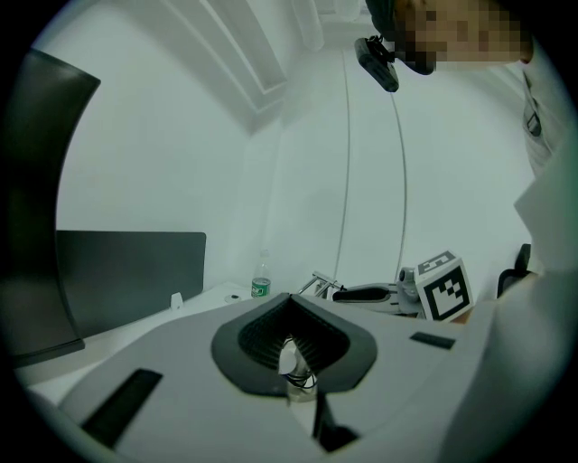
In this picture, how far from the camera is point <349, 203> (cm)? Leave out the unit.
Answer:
61.9
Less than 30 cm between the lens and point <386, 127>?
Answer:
Nope.
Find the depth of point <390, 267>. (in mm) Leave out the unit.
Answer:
549
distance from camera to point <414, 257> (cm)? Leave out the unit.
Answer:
51.6
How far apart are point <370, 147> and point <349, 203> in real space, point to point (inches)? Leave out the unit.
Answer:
13.2
